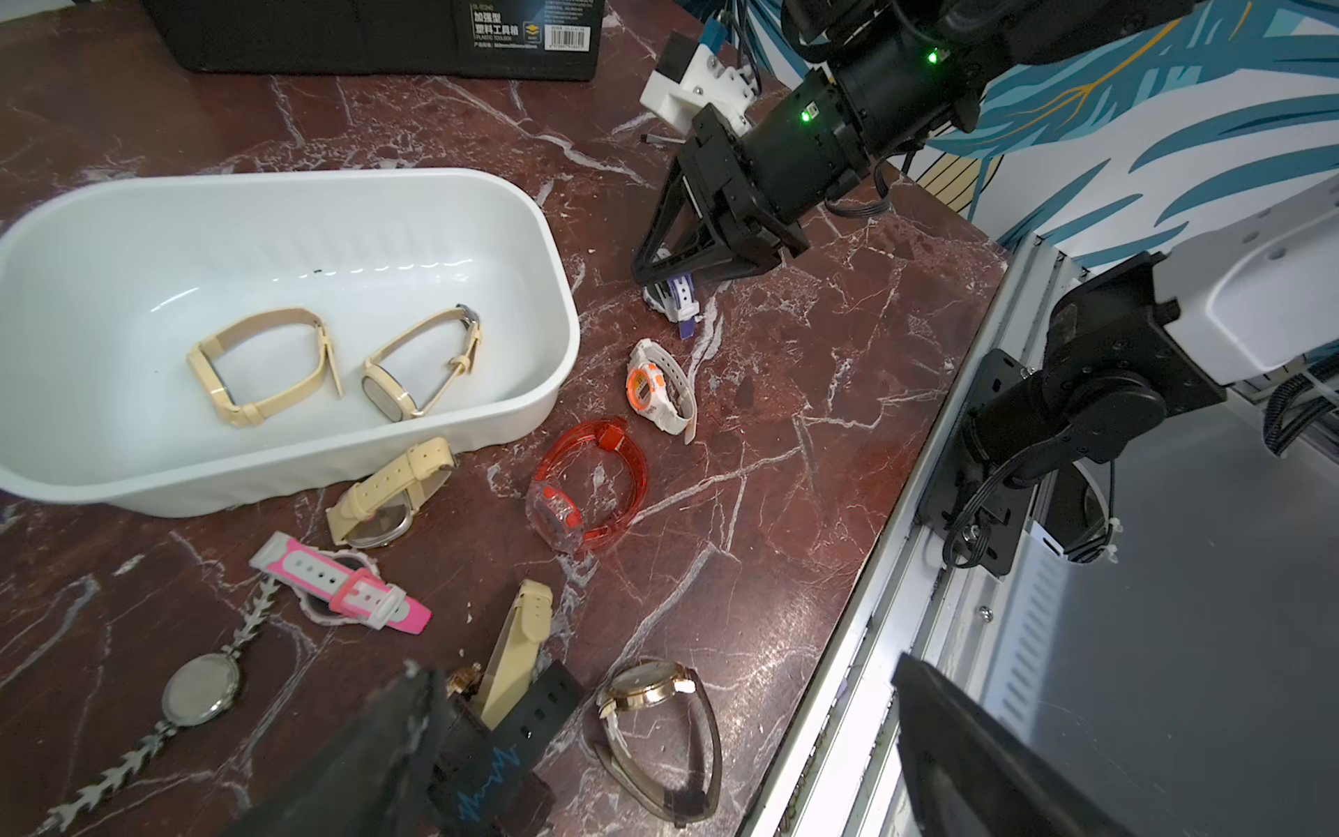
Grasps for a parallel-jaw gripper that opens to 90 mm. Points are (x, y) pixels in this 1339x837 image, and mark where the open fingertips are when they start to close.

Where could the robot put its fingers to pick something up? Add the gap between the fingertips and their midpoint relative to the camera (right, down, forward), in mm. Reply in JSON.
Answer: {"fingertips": [[524, 532], [644, 447]], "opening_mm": 88, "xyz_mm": [-48, 40, 286]}

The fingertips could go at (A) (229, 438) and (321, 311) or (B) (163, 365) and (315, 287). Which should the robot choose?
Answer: A

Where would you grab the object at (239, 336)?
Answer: [[196, 407], [348, 324]]

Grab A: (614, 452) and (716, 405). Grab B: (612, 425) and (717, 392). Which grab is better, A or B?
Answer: B

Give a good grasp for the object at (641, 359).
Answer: [[653, 335], [661, 451]]

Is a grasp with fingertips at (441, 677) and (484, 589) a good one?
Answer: No

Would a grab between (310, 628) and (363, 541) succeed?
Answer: Yes

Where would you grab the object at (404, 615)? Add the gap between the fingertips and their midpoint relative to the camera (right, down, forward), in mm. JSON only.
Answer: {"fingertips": [[322, 632], [380, 550]], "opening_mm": 40, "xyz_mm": [-157, 81, 234]}

